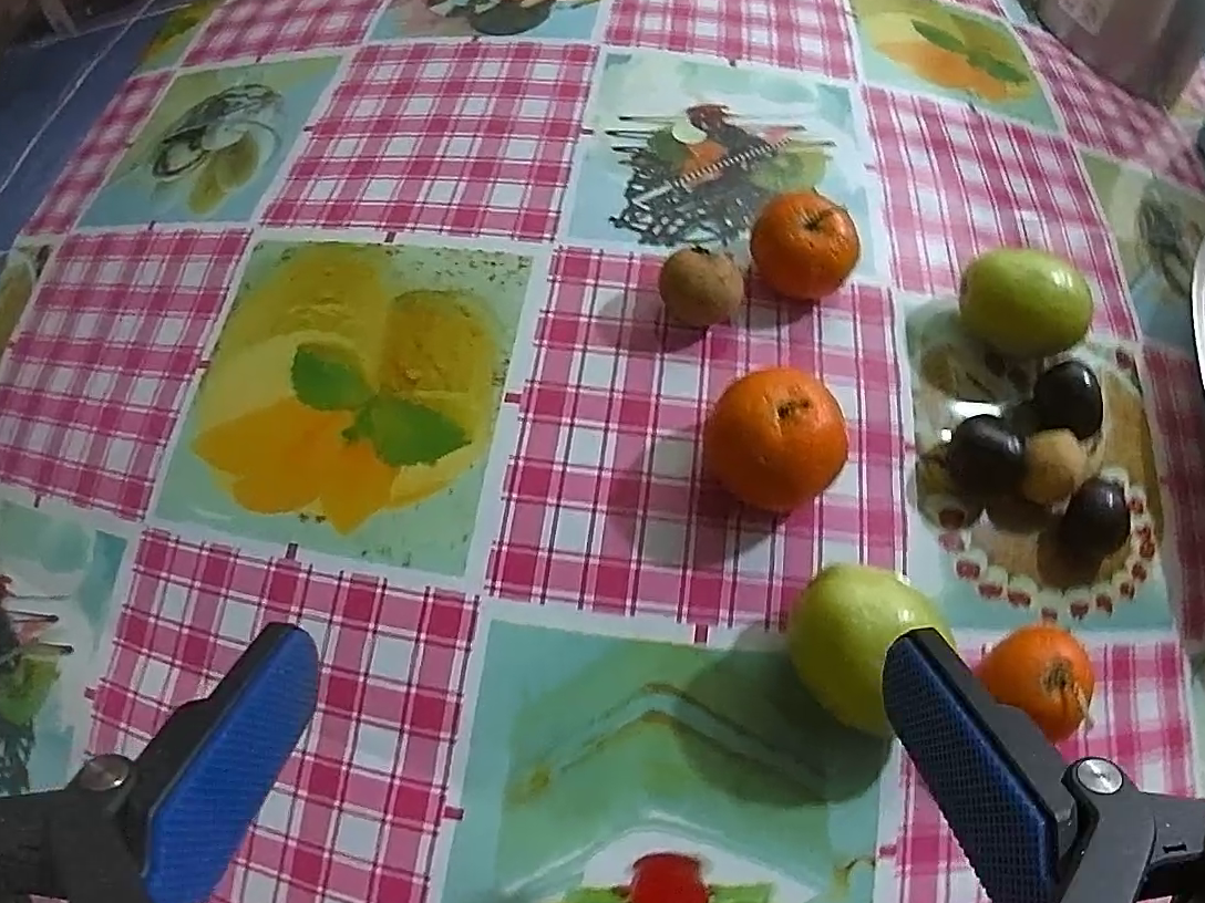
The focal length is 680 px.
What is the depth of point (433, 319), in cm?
22.4
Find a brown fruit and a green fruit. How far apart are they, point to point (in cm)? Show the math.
Brown fruit: at (697, 281), depth ≈ 20.3 cm
Green fruit: at (845, 620), depth ≈ 14.9 cm
Offset in the image plane ≈ 9.4 cm
Depth offset = 20.3 − 14.9 = 5.4 cm
Total distance = √(offset in the image plane² + depth offset²) = √(9.4² + 5.4²) = 10.8 cm
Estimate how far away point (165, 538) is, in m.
0.191
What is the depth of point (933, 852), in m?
0.145
